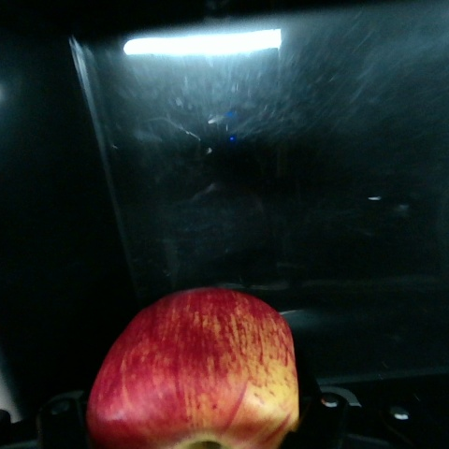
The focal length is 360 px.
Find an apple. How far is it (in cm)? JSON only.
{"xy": [197, 374], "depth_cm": 10.8}
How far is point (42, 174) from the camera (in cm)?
15.0
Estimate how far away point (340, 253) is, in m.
0.197
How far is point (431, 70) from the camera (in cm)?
16.5
